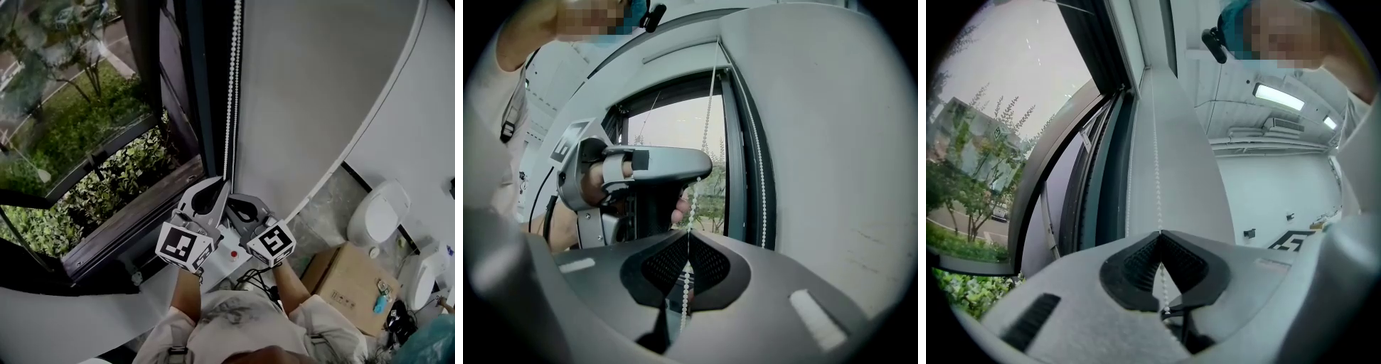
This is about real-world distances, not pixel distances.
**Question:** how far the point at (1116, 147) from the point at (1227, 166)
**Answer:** 202.4 cm

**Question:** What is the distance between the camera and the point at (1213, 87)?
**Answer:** 98.5 cm

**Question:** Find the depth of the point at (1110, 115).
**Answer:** 26.2 cm

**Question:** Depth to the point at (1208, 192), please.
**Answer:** 21.5 cm

